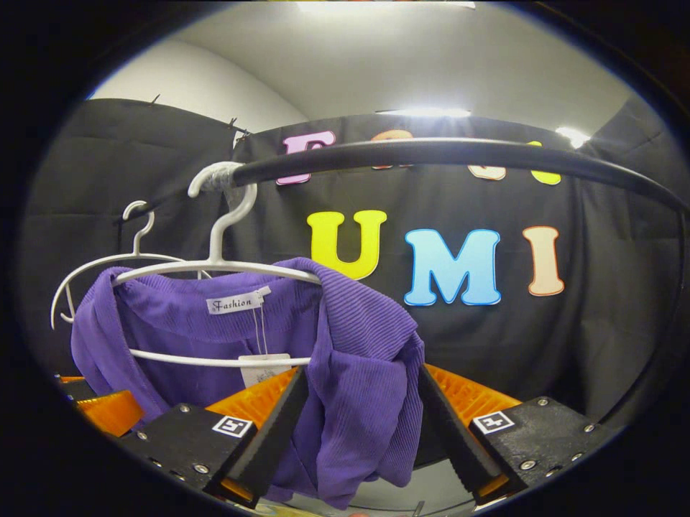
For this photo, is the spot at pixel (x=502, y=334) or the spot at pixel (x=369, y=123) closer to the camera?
the spot at pixel (x=502, y=334)

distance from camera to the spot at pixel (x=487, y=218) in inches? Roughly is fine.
30 inches

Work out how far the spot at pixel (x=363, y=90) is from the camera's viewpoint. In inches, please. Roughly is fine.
79 inches

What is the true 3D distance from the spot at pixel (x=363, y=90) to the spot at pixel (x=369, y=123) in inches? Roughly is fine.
70 inches

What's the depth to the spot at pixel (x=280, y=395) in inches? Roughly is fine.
4 inches

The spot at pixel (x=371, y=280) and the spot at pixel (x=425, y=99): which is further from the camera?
the spot at pixel (x=425, y=99)

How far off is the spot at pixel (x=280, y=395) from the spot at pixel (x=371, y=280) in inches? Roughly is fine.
31 inches

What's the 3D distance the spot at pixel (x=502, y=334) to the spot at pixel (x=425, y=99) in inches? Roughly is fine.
115 inches

